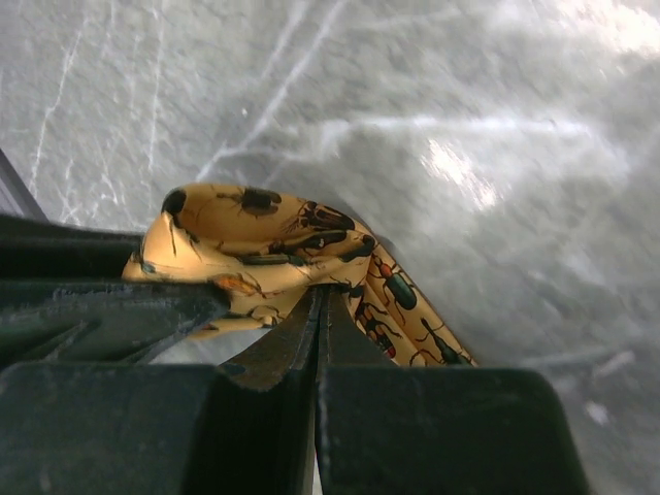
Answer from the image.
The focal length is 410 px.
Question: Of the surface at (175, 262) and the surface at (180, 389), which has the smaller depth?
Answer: the surface at (180, 389)

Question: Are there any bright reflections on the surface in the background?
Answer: Yes, some shiny glare spots

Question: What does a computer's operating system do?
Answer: It manages the computer's hardware and lets other programs run on it.

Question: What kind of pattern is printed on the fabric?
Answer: Beetles and other insects

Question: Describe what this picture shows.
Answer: Dark gripper fingers are at a folded yellow-orange cloth printed with insects, above a grey marbled surface with pale veins.

